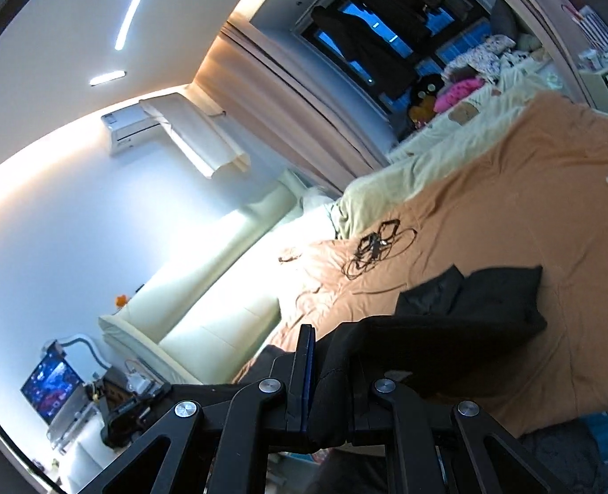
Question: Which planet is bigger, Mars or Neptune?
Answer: Neptune is bigger than Mars.

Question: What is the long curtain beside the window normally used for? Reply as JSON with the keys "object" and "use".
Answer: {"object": "curtain", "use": "blocking light and giving privacy"}

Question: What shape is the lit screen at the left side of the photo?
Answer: The lit screen is rectangular.

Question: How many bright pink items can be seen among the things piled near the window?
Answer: There is one bright pink item.

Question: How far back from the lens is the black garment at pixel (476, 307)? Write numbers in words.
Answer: forty-two centimetres

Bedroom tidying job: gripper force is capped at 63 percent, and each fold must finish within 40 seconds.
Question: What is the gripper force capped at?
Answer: 63 percent

